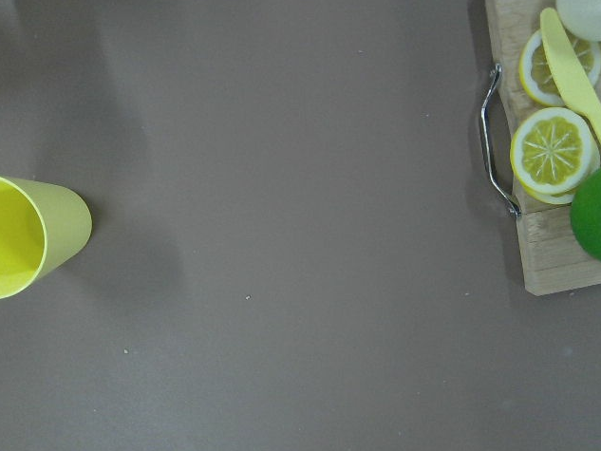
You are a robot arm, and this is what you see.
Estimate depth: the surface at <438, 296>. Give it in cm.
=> 35.2 cm, roughly.
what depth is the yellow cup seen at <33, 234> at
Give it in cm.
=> Close to 34.3 cm.
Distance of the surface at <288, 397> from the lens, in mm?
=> I'd say 362 mm.
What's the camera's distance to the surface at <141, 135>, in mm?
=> It's 337 mm away.
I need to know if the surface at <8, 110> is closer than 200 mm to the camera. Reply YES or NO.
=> NO
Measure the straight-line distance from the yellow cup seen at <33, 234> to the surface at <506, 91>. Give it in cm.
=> I'd say 37.3 cm.
